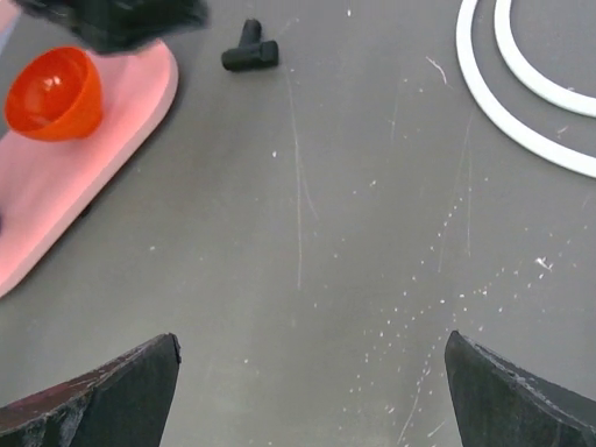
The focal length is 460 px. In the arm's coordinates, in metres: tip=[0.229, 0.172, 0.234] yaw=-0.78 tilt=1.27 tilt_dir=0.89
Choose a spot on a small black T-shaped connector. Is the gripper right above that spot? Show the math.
Small black T-shaped connector: at (255, 52)
Spot straight below the gripper: (404, 415)
Gap right in the picture: about -0.132 m
Gap up in the picture: about 0.378 m
Picture right, in the arm's axes = (cos(yaw), sin(yaw)) = (cos(-0.78), sin(-0.78)) = (0.711, -0.703)
Picture up, in the arm's axes = (-sin(yaw), cos(yaw)) = (0.703, 0.711)
Move = gap right * picture right + gap up * picture up = -0.132 * (0.711, -0.703) + 0.378 * (0.703, 0.711) = (0.172, 0.362) m
Target = tip + move = (0.229, 0.172) + (0.172, 0.362) = (0.401, 0.534) m
Length of the move = sqrt(0.172^2 + 0.362^2) = 0.401 m
Lined up (within 0.02 m)? 0.401 >= 0.02, so no
